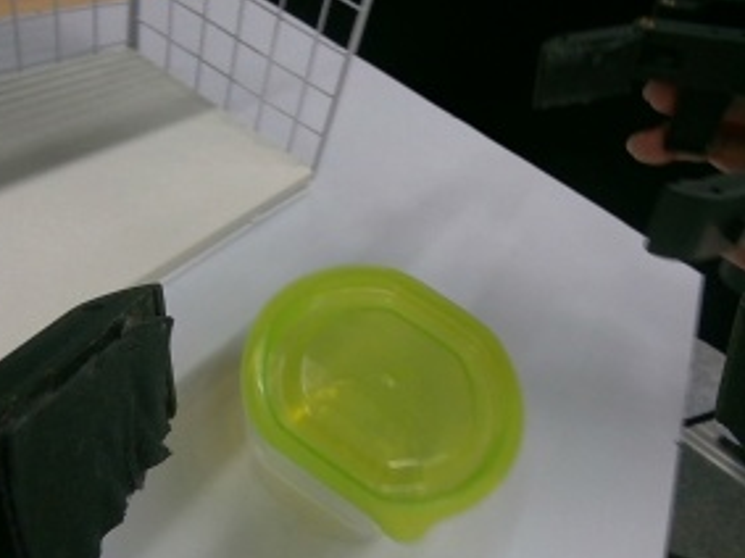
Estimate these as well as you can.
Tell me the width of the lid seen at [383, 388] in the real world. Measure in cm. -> About 10 cm across.
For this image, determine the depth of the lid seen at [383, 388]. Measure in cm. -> The camera is 21 cm from the lid seen at [383, 388].
